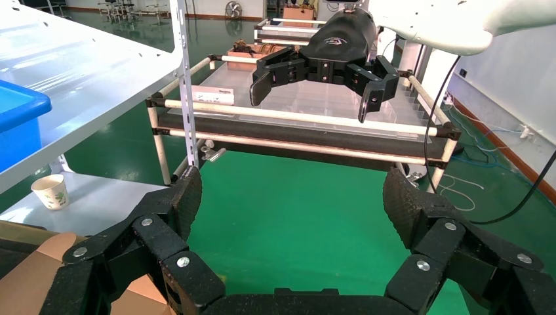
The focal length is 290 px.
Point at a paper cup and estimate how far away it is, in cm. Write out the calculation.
Pixel: (49, 186)
Endpoints: (45, 177), (54, 209)
Size in the image = √((54 − 45)² + (209 − 177)²) = 33 px
Physical size ≈ 9.1 cm
Depth = focal length × physical size / size in the image = 290 × 9.1 / 33 = 80.0 cm
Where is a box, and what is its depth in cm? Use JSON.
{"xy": [23, 103], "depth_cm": 29.2}
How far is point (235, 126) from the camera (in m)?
1.050
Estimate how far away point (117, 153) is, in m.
2.225
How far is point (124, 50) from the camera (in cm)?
60.6
